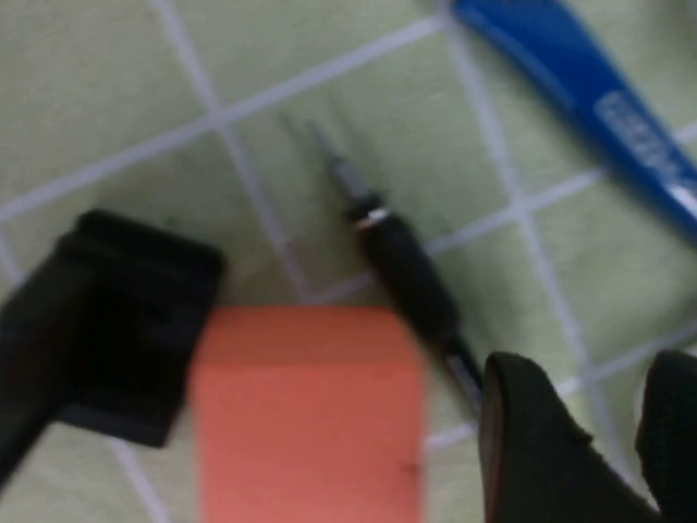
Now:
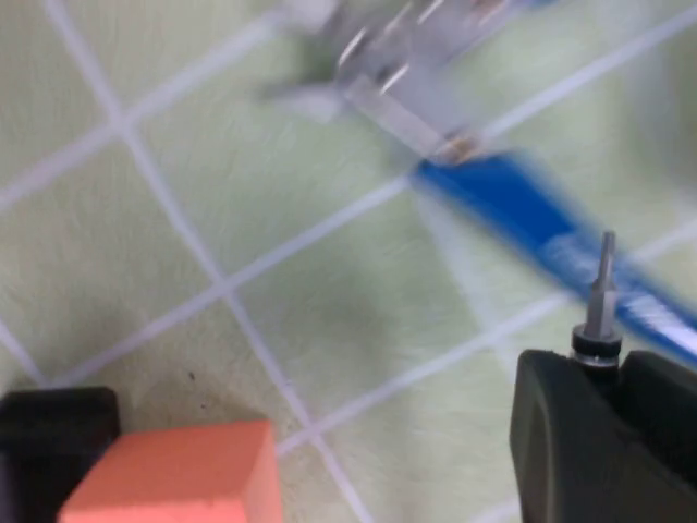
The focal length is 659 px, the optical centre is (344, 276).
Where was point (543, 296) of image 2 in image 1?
[575, 172]
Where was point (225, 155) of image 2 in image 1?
out of view
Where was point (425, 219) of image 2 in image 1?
[460, 66]
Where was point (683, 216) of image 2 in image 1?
out of view
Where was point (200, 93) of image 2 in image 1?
out of view
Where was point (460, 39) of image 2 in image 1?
out of view
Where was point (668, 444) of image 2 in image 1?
on the gripper
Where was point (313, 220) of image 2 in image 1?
[332, 52]
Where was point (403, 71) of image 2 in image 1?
out of view
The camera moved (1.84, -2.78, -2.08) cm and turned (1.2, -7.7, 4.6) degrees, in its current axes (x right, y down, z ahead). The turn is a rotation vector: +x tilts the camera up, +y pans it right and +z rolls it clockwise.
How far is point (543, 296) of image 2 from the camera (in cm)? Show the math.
In image 1: (575, 172)
Lens distortion: small
Corrected for the turn = (575, 172) rotated by (-1.2, 7.7, -4.6) degrees = (670, 158)
Shift in y = 158 - 296 = -138 px
Pixels from centre = 158 - 276 = -118 px
Depth = (focal length · move down - pixels from centre · move ahead) / shift = (659 · (-2.78) - (-118) · (-2.08)) / (-138) = (-1832.02 - 245.44) / (-138) = -2077.46 / (-138) = 15.1 cm
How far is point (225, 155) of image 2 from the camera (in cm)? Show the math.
In image 1: out of view, so can't triangulate
Depth ≈ 14.4 cm
